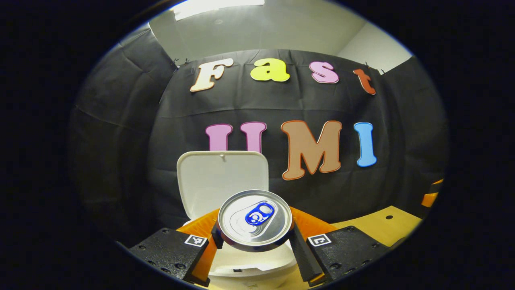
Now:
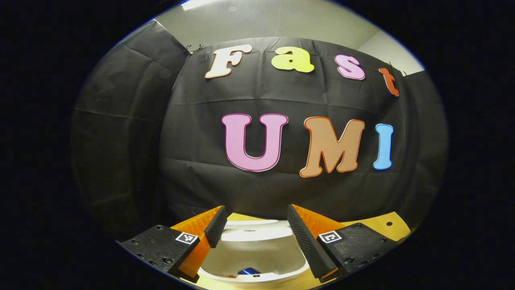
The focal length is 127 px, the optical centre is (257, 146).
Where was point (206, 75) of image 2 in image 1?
[191, 89]
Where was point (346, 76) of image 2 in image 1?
[320, 81]
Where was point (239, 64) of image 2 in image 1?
[222, 77]
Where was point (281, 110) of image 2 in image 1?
[259, 118]
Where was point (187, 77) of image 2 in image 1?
[174, 91]
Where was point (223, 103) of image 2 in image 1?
[206, 115]
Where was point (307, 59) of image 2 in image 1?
[283, 69]
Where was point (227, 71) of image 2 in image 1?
[210, 85]
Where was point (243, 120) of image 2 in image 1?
[225, 129]
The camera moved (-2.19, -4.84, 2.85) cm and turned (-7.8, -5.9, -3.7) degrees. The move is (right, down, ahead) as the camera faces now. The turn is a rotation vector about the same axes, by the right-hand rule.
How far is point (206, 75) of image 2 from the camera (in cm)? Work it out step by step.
In image 1: (191, 89)
Lens distortion: too large to triangulate
Estimated depth ≈ 60.0 cm
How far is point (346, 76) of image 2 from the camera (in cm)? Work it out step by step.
In image 1: (320, 81)
Lens distortion: too large to triangulate
Estimated depth ≈ 44.5 cm
